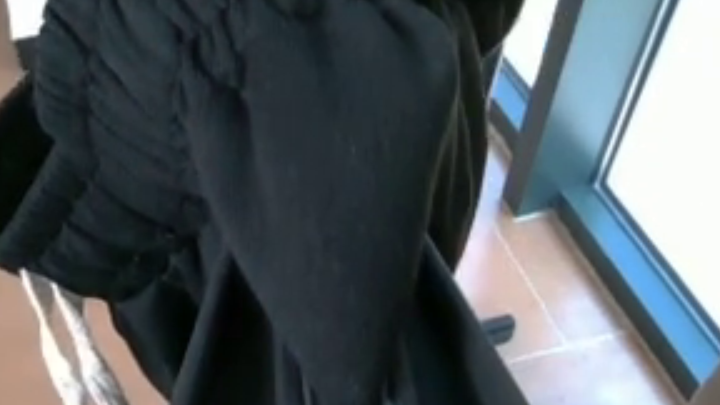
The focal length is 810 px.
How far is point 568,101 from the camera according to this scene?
58.01 inches

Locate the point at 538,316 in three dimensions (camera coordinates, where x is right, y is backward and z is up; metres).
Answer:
(0.314, -1.490, -0.205)

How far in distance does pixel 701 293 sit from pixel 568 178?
31.6cm

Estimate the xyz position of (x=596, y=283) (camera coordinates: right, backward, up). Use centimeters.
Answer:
(43.0, -155.3, -15.2)

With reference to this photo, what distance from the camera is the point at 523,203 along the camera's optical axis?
163.7 cm

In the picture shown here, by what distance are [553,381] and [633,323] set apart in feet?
0.666

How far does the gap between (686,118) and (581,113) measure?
0.579 feet

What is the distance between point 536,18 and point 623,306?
584 mm

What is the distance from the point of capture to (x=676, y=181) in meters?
1.457

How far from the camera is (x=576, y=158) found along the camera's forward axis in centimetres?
157.9

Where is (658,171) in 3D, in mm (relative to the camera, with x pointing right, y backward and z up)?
(518, -1495, 53)

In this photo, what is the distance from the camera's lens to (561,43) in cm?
140.4

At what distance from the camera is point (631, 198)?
158.9 cm

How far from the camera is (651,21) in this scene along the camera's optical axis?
1388 millimetres

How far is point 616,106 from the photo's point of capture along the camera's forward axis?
1.506 metres

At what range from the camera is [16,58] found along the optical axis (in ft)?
6.151
